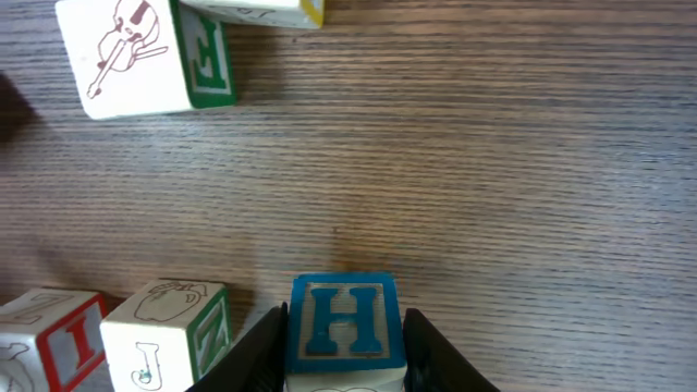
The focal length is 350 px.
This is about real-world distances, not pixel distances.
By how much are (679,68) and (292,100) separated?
0.11 m

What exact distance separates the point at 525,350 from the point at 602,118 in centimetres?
8.5

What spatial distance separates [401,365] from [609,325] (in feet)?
0.30

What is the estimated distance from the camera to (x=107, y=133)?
126 mm

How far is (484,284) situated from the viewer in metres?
0.12

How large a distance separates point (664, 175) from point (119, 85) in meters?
0.16

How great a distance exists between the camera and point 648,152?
10.7 cm

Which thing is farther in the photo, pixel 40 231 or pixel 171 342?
pixel 40 231

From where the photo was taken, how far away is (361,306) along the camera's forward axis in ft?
0.29

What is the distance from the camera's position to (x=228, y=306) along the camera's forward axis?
0.14m

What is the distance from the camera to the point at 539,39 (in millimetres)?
102

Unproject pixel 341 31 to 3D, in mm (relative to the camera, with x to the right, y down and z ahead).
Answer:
(-1, -50, 108)

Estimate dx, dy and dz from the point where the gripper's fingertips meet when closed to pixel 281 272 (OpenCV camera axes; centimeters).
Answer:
(-2.4, -0.6, 3.8)

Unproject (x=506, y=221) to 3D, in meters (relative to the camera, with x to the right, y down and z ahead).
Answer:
(0.054, 0.009, 0.118)

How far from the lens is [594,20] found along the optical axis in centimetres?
9.9

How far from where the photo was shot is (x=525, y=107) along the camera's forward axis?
107 mm

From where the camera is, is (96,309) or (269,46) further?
(96,309)

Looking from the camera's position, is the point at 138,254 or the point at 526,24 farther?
the point at 138,254

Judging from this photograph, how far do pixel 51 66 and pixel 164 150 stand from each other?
1.89 inches

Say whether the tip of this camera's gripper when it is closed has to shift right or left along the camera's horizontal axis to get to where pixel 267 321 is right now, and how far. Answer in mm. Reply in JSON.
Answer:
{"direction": "left", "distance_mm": 18}

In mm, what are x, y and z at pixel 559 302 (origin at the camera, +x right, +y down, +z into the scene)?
(75, 38, 123)

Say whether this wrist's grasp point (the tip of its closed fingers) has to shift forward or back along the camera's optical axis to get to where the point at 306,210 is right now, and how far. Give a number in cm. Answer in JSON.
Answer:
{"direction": "forward", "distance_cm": 3.0}

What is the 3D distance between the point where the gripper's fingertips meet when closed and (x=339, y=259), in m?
0.04

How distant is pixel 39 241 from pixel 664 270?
0.763ft

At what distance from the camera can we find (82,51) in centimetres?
8.8
